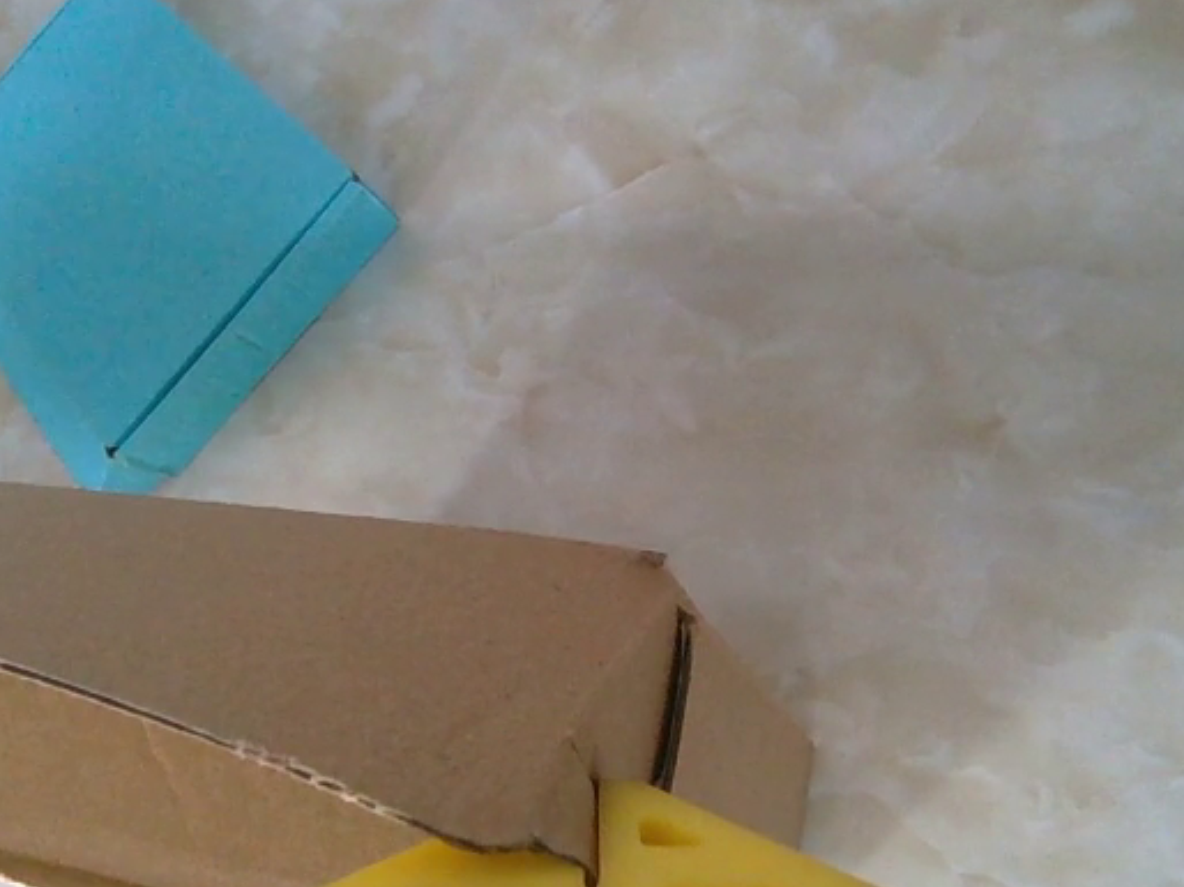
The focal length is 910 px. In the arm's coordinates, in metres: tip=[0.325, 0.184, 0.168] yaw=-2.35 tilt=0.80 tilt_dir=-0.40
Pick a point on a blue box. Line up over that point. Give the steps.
Blue box: at (132, 314)
Going straight down, the gripper lands at: (789, 788)
Error right in the picture ≈ -0.220 m
Error up in the picture ≈ 0.160 m
Picture right, in the arm's axes = (cos(yaw), sin(yaw)) = (cos(-2.35), sin(-2.35)) = (-0.703, -0.711)
Picture up, in the arm's axes = (-sin(yaw), cos(yaw)) = (0.711, -0.703)
Move = error right × picture right + error up × picture up = -0.220 × (-0.703, -0.711) + 0.160 × (0.711, -0.703) = (0.268, 0.044) m
New position = tip + move = (0.325, 0.184) + (0.268, 0.044) = (0.593, 0.228) m
Distance to move = √(0.268² + 0.044²) = 0.272 m
Lined up before moving (within 0.02 m)? 0.272 ≥ 0.02, so no
